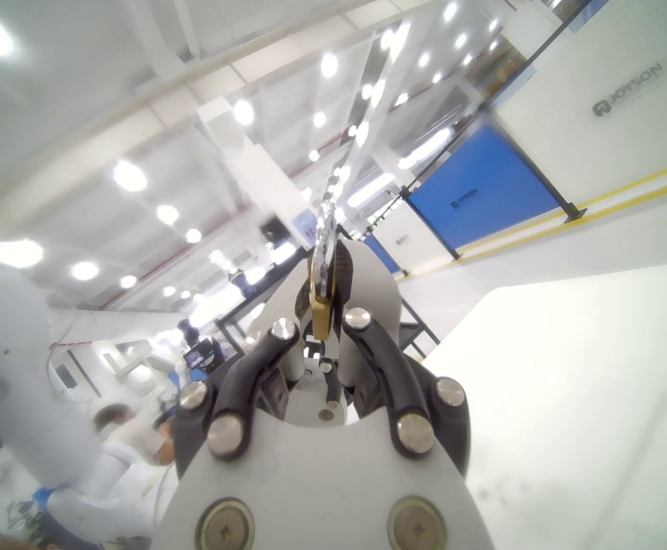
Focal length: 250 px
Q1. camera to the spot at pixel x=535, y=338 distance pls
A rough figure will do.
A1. 0.4 m

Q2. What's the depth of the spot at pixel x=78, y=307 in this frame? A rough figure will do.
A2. 5.0 m

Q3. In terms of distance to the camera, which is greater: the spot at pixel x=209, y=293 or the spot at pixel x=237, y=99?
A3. the spot at pixel x=209, y=293

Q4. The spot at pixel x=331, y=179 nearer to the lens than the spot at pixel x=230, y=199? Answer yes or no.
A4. no

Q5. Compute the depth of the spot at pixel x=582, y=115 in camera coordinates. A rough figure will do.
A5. 1.5 m

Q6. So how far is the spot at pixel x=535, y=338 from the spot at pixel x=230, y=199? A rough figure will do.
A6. 6.1 m

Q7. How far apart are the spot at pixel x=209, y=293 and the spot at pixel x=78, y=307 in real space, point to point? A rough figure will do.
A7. 2.9 m

